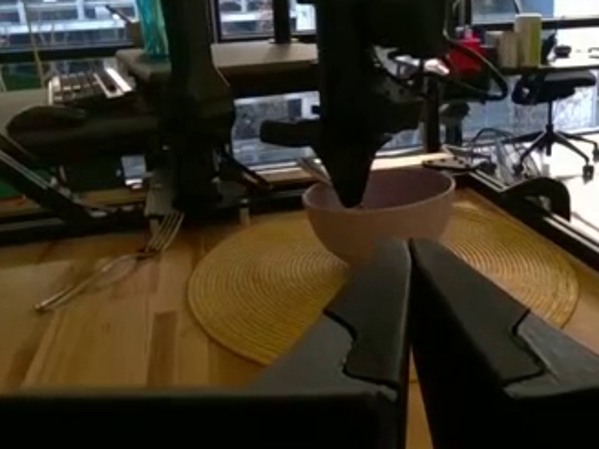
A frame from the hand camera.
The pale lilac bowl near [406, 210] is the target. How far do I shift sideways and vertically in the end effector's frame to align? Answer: 3 cm right and 17 cm down.
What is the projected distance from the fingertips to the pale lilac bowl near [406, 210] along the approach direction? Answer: 37 cm.
